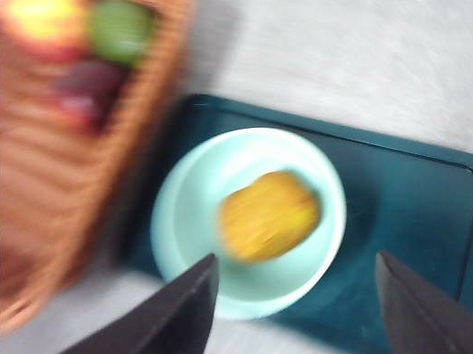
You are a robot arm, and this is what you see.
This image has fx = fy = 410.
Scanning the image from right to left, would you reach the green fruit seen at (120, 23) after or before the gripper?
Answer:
After.
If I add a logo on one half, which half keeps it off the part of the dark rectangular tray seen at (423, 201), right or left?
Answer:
Left.
